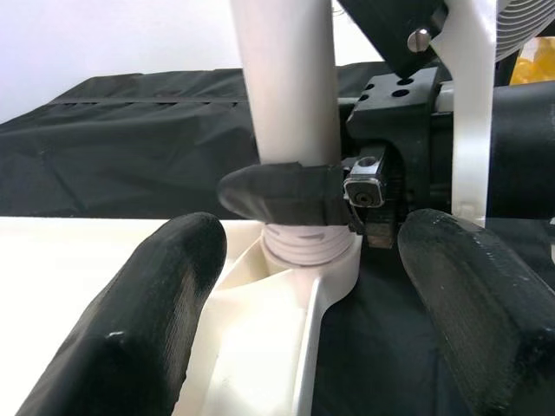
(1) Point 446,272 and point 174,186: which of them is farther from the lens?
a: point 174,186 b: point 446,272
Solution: a: point 174,186
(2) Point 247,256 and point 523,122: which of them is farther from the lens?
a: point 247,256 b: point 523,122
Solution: a: point 247,256
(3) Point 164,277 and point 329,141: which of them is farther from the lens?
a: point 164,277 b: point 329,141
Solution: b: point 329,141
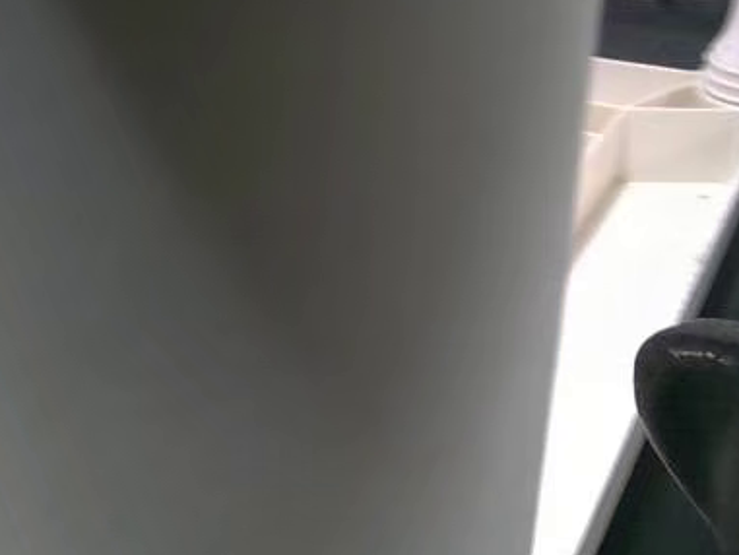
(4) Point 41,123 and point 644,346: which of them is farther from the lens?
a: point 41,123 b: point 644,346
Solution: b: point 644,346
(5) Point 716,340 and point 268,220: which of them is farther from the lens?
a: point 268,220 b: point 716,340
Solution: b: point 716,340
